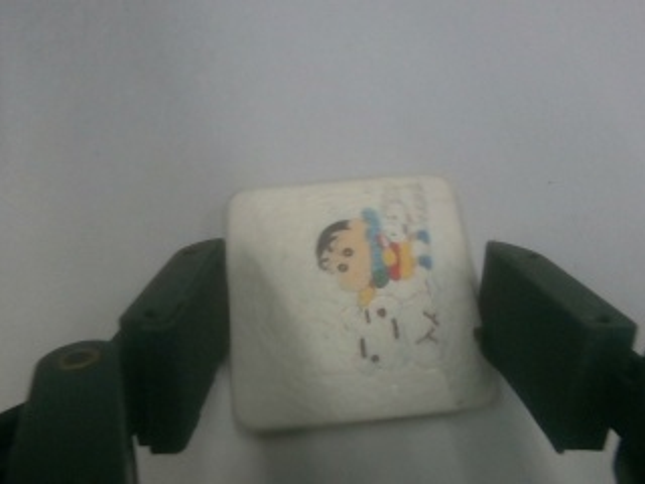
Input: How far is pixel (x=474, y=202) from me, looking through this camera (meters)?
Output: 0.116 m
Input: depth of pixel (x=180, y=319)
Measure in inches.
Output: 2.6 in
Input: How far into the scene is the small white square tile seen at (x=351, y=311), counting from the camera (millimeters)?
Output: 102 mm
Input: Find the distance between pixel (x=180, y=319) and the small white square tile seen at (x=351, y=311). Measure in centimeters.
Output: 4.6 cm
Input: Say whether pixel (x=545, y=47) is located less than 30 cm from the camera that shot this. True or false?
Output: True
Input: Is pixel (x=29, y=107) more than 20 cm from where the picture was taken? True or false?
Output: False
